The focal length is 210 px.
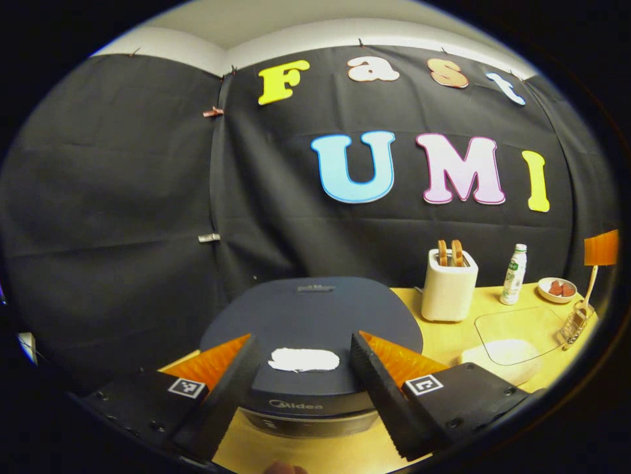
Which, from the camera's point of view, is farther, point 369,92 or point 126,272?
point 369,92

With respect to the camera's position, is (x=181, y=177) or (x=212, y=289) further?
(x=212, y=289)

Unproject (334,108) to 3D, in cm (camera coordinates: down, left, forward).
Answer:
(-63.3, -9.4, 75.1)

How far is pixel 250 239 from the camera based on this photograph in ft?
2.96

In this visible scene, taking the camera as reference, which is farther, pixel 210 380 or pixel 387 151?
pixel 387 151

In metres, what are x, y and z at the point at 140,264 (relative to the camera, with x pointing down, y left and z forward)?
(0.115, 0.641, 0.568)

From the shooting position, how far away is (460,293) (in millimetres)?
406

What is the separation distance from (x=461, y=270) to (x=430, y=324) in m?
0.19

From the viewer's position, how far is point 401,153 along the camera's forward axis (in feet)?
2.31

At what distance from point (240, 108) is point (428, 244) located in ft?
3.74

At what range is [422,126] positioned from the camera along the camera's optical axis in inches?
25.69

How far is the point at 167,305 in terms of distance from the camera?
0.65 m

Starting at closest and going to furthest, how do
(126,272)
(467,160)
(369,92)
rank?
(126,272), (467,160), (369,92)

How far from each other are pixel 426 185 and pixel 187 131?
3.459ft

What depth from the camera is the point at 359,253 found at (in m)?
0.81

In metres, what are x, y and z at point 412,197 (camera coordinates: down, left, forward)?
(-0.169, -0.366, 0.718)

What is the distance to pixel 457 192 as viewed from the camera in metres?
0.65

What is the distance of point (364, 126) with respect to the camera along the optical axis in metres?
0.73

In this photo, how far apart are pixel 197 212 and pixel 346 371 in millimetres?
909

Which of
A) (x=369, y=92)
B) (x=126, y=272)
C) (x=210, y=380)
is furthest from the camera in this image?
(x=369, y=92)

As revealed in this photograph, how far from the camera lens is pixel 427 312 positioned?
18.62 inches

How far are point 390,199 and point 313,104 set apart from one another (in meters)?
0.59

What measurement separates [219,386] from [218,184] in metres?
0.98
